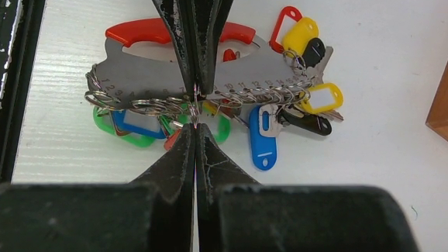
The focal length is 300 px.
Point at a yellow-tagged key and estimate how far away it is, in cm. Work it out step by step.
Location: (326, 95)
Edges: (317, 85), (324, 111)
Size in pixels = sqrt((324 - 317)^2 + (111 - 85)^2) = 27 px
Real size: about 2.2 cm
Distance from the camera = focal length * real size / size in pixels = 300 * 2.2 / 27 = 24.4 cm
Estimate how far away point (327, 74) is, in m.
0.257
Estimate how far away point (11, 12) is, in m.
0.212
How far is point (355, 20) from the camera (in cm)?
27.7
